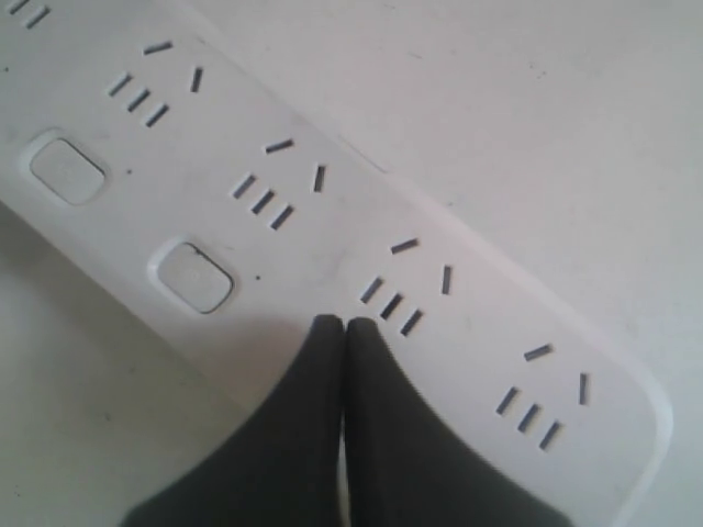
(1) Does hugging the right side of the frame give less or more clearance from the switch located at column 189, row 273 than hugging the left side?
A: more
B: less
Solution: A
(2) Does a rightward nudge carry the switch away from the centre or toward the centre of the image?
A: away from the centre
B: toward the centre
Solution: B
